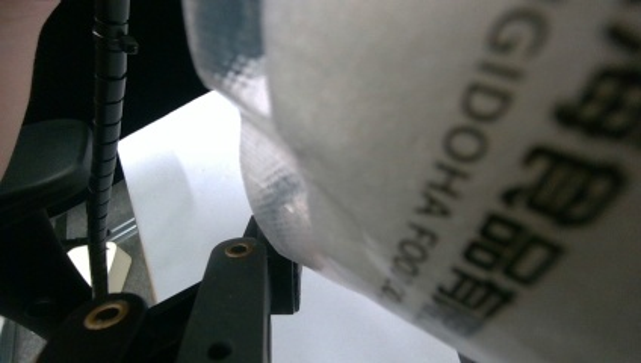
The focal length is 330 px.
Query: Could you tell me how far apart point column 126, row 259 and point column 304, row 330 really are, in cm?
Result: 120.2
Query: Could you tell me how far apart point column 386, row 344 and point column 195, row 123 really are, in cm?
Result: 29.8
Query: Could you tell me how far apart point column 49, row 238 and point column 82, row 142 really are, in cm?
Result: 9.1
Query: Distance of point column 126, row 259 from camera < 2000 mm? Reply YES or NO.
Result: YES
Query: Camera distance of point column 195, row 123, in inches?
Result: 14.4
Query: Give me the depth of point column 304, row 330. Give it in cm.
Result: 20.2
